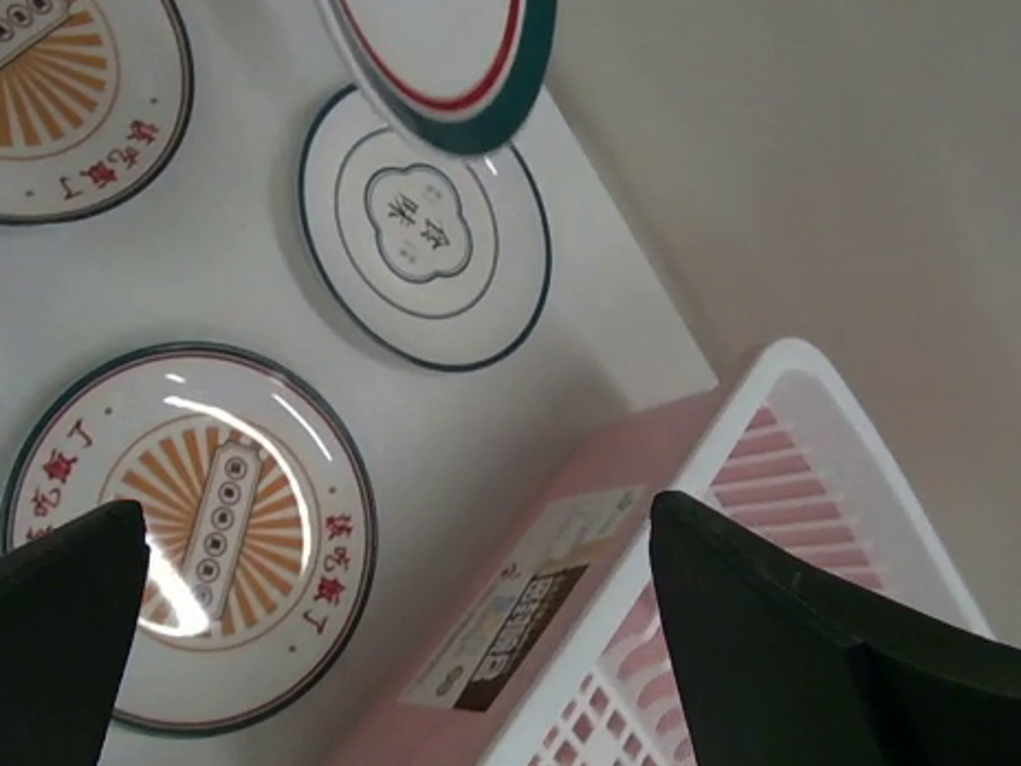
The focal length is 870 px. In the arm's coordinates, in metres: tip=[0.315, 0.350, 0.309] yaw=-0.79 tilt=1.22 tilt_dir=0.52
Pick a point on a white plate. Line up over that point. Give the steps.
White plate: pixel (430, 247)
Going straight down, the gripper lands at: (42, 589)
Offset right in the picture ~ 0.195 m
Offset up in the picture ~ 0.202 m
Picture right, in the arm's axes = (cos(yaw), sin(yaw)) = (cos(-0.79), sin(-0.79)) = (0.704, -0.710)
Picture up, in the arm's axes = (-sin(yaw), cos(yaw)) = (0.710, 0.704)
Move = offset right * picture right + offset up * picture up = 0.195 * (0.704, -0.710) + 0.202 * (0.710, 0.704) = (0.281, 0.004) m
New position = tip + move = (0.315, 0.350) + (0.281, 0.004) = (0.596, 0.354) m
Length of the move = sqrt(0.281**2 + 0.004**2) = 0.281 m
Already lined up (within 0.02 m)? 0.281 >= 0.02, so no
